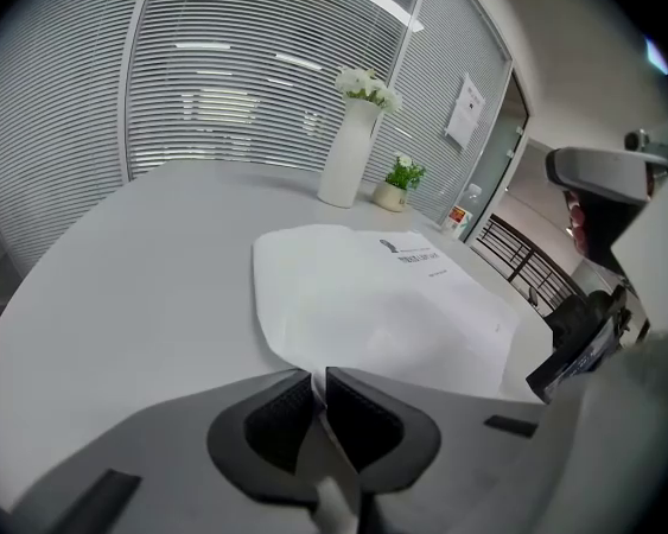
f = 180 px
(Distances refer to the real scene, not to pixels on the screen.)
The segment joining the spot at column 468, row 335 and the spot at column 261, row 122 has a length of 35.9 inches.
In this image, the depth of the spot at column 261, row 122 is roughly 23.4 inches.
Comparing the spot at column 248, row 372 with the spot at column 385, row 250, the object at greater depth is the spot at column 385, row 250.
The z-distance from the camera to the spot at column 186, row 184 is 12.5 inches.
From the lens, the spot at column 217, row 191 is about 12.5 inches away.
The depth at the spot at column 409, row 233 is 14.5 inches.
